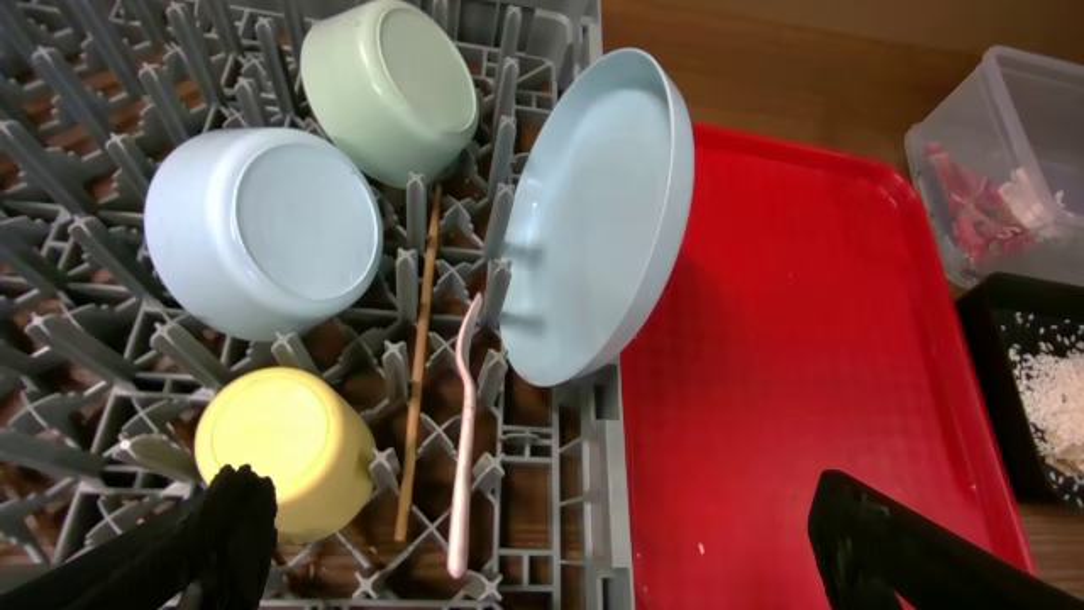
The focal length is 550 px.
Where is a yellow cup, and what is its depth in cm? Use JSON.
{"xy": [280, 426], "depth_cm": 22.1}
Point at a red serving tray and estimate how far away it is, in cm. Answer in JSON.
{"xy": [796, 365], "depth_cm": 41.7}
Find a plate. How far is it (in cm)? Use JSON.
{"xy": [603, 192], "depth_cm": 32.0}
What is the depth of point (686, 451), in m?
0.371
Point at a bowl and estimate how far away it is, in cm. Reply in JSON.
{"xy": [261, 217], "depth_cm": 25.8}
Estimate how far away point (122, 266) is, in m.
0.292
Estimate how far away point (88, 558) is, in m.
0.065
